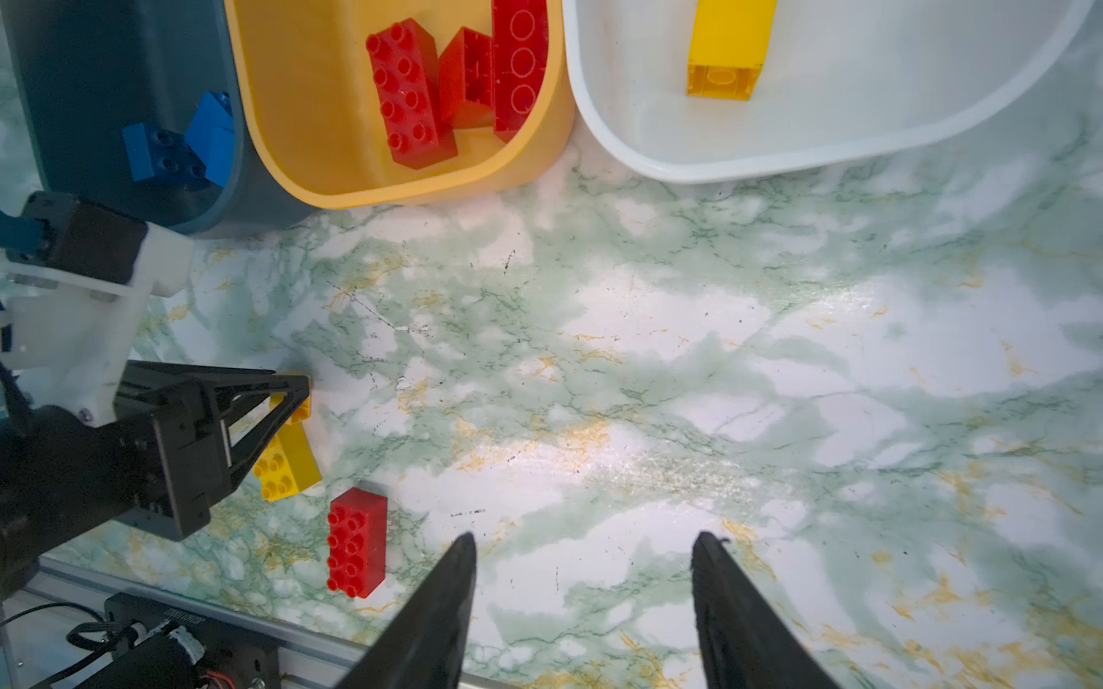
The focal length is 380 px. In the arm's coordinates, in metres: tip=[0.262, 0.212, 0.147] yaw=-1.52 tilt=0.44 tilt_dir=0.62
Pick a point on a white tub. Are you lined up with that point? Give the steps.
White tub: at (882, 75)
Spot straight below the gripper: (631, 404)
Error right in the image ≈ 0.113 m
Error up in the image ≈ 0.153 m
Image right, in the arm's axes = (cos(yaw), sin(yaw)) = (cos(-1.52), sin(-1.52)) = (0.051, -0.999)
Image up, in the arm's axes = (-sin(yaw), cos(yaw)) = (0.999, 0.051)
Move = error right × image right + error up × image up = 0.113 × (0.051, -0.999) + 0.153 × (0.999, 0.051) = (0.159, -0.105) m
Goal = tip + move = (0.262, 0.212) + (0.159, -0.105) = (0.421, 0.107) m
Length of the move = √(0.159² + (-0.105)²) = 0.191 m
Lined up (within 0.02 m)? 0.191 ≥ 0.02, so no
